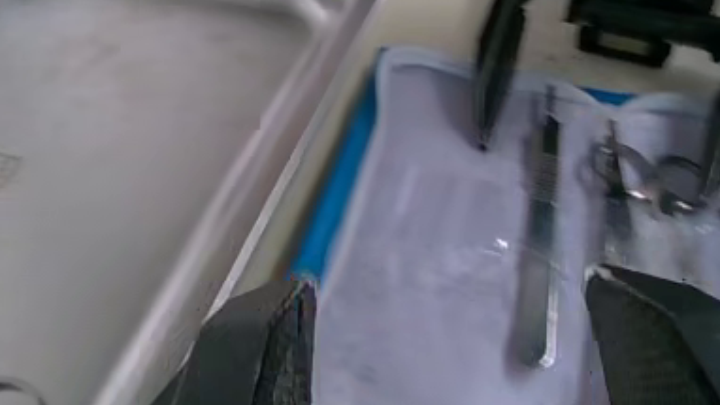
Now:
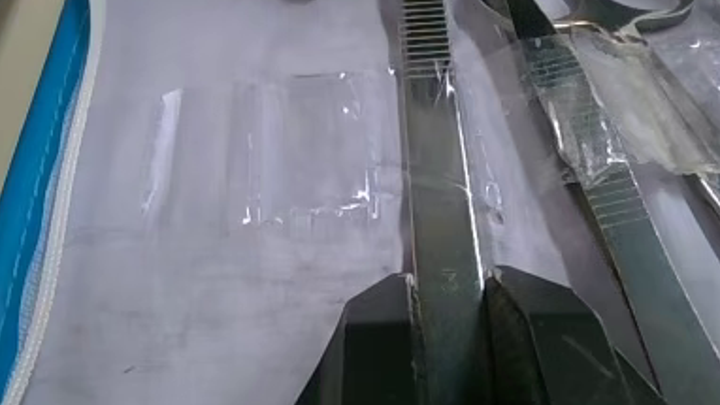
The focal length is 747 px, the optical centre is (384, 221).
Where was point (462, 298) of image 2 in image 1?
[539, 311]
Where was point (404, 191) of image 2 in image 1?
[521, 253]
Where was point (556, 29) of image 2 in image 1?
[629, 196]
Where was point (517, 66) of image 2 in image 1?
[602, 210]
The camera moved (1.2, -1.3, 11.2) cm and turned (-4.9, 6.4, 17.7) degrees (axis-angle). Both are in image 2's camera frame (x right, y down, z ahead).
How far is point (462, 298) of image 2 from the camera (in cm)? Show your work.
In image 1: (539, 311)
Lens distortion: small
With the camera's turn undone = (539, 311) rotated by (4.9, -6.4, -17.7) degrees = (464, 209)
Shift in y = 209 - 298 = -89 px
Pixels from centre = 209 - 221 = -12 px
Depth = (focal length × move down - pixels from centre × move ahead) / shift = (747 × (-1.3) - (-12) × 11.2) / (-89) = (-971.1 - (-134.4)) / (-89) = -836.7 / (-89) = 9.4 cm
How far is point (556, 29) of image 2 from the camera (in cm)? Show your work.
In image 1: (629, 196)
Lens distortion: small
With the camera's turn undone = (629, 196) rotated by (4.9, -6.4, -17.7) degrees = (514, 75)
Shift in y = 75 - 29 = 46 px
Pixels from centre = 75 - 221 = -146 px
Depth = (focal length × move down - pixels from centre × move ahead) / shift = (747 × (-1.3) - (-146) × 11.2) / 46 = (-971.1 - (-1635.2)) / 46 = 664.1 / 46 = 14.4 cm
